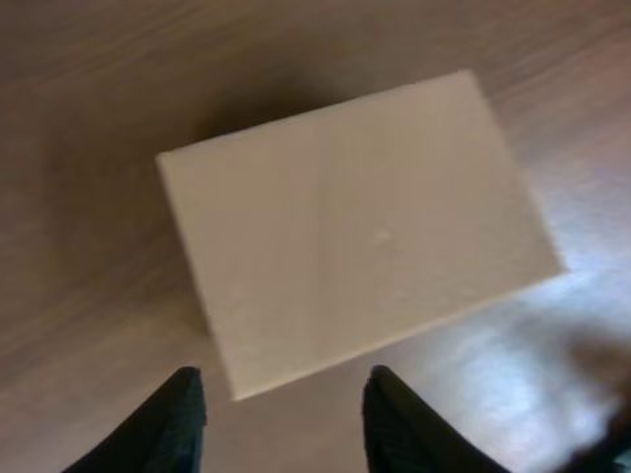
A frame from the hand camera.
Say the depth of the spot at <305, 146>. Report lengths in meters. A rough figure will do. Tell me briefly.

The distance from the camera to the spot at <305, 146> is 0.24m.

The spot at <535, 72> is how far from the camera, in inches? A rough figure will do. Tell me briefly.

The z-distance from the camera to the spot at <535, 72> is 16in.

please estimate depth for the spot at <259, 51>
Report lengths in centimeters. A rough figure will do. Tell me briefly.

The camera is separated from the spot at <259, 51> by 34cm.

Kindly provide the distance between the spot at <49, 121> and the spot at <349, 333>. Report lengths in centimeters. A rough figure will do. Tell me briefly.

A string stretched from the spot at <49, 121> to the spot at <349, 333> would measure 27cm.

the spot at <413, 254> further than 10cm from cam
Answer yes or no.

Yes

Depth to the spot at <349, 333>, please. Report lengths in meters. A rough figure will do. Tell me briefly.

Along the camera's viewing axis, the spot at <349, 333> is 0.22m out.

